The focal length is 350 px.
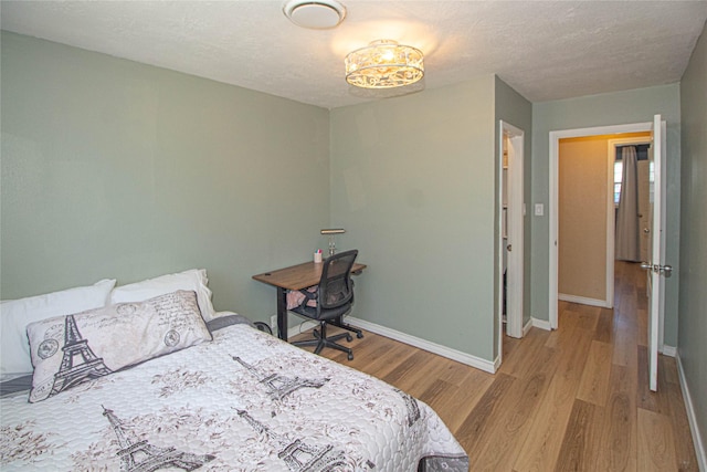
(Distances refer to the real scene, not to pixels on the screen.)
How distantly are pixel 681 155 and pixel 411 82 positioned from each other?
2515 millimetres

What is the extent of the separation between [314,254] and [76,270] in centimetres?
208

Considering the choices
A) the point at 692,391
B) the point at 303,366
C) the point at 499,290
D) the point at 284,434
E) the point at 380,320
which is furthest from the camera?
the point at 380,320

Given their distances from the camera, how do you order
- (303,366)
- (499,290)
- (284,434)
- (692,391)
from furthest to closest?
(499,290)
(692,391)
(303,366)
(284,434)

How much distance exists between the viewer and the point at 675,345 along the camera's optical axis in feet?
10.3

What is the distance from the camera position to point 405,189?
3.37m

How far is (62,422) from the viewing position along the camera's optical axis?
4.69ft

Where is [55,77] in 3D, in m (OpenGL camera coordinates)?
(-1.76, 0.93, -2.09)

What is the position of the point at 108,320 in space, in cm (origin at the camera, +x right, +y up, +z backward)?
(-130, -45, -188)

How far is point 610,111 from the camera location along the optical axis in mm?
3305

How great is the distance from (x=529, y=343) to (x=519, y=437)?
4.95 feet

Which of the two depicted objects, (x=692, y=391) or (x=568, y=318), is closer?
(x=692, y=391)

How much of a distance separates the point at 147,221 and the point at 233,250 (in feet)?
2.43

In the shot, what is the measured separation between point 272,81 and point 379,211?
1.55m

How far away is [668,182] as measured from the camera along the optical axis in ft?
10.1

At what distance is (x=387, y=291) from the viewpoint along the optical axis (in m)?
3.62

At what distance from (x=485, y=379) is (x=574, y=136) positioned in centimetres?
253

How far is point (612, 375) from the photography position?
2850 mm

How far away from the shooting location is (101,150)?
2.27m

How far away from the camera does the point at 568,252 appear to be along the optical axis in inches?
191

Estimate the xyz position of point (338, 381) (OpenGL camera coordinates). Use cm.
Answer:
(-7, -70, -170)

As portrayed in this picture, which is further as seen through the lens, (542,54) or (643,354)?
(643,354)

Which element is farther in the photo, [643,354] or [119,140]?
[643,354]
